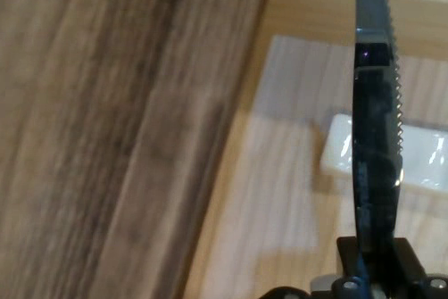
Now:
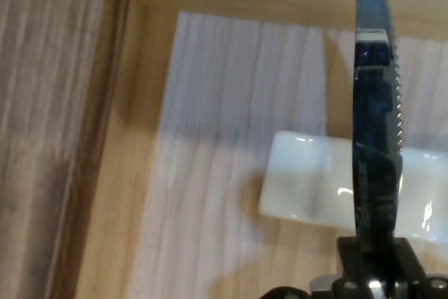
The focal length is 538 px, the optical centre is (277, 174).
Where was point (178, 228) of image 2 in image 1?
[260, 179]
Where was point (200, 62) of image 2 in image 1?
[284, 68]
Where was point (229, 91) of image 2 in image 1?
[303, 88]
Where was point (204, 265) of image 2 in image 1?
[277, 205]
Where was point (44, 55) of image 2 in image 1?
[215, 43]
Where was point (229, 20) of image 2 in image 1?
[307, 41]
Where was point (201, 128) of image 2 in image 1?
[281, 113]
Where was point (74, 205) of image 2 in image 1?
[224, 129]
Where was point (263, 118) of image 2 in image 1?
[325, 107]
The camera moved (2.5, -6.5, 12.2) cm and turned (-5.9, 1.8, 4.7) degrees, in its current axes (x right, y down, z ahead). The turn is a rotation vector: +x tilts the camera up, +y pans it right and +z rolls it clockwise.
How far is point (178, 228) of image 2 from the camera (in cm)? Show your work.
In image 1: (260, 179)
Lens distortion: small
Without the rotation = (260, 179) rotated by (5.9, -1.8, -4.7) degrees = (241, 126)
Shift in y = 126 - 228 = -102 px
Pixels from centre = 126 - 174 = -48 px
Depth = (focal length * move down - pixels from centre * move ahead) / shift = (538 * (-6.5) - (-48) * 12.2) / (-102) = (-3497 - (-585.6)) / (-102) = -2911.4 / (-102) = 28.5 cm
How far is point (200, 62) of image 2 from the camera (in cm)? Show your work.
In image 1: (284, 68)
Lens distortion: small
Without the rotation = (284, 68) rotated by (5.9, -1.8, -4.7) degrees = (256, 10)
Shift in x = 256 - 200 = 56 px
Pixels from centre = 256 - 277 = -21 px
Depth = (focal length * move right - pixels from centre * move ahead) / shift = (538 * 2.5 - (-21) * 12.2) / 56 = (1345 - (-256.2)) / 56 = 1601.2 / 56 = 28.6 cm
